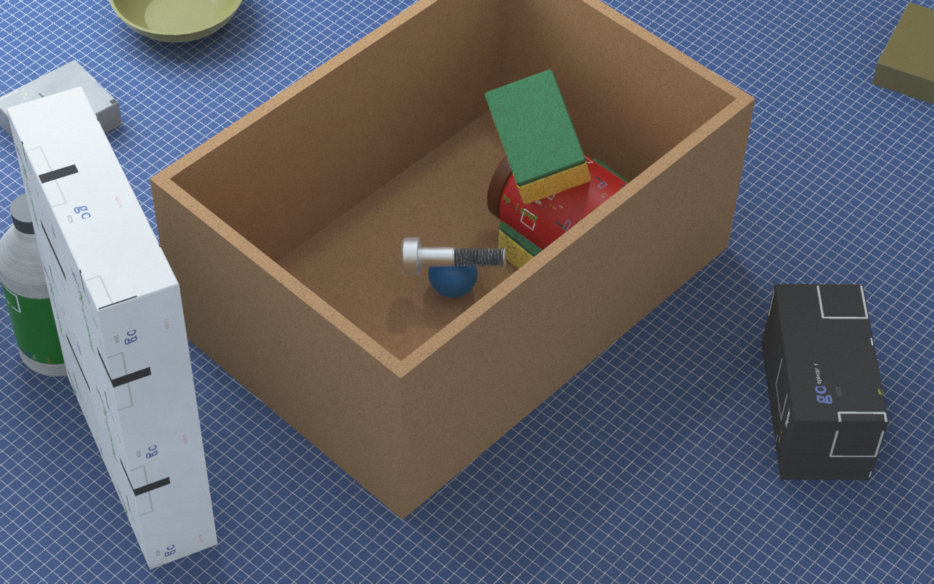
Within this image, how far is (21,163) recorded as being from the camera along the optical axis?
129.2cm

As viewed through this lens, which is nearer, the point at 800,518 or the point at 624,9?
the point at 800,518

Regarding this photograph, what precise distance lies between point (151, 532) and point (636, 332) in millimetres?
424

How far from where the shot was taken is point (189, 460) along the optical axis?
51.35 inches

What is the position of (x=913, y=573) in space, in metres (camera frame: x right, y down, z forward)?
(0.324, 0.204, 1.388)

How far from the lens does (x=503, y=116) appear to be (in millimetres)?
1499

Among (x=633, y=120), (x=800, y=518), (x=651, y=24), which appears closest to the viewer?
(x=800, y=518)

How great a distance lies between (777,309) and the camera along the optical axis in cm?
145.4

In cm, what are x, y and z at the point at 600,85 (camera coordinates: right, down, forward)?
(11.0, -17.0, 157.5)

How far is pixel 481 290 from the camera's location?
1550 millimetres

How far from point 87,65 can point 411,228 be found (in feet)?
1.159

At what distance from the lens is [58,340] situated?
4.781 feet

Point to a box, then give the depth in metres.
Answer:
(117,323), 1.172 metres

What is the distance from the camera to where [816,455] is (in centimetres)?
141.4

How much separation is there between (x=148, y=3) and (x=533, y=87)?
0.447 metres

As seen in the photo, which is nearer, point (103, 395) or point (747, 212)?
point (103, 395)

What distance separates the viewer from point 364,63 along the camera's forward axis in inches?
59.04

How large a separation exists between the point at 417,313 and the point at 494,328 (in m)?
0.198

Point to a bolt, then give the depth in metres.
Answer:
(446, 257), 1.504 metres
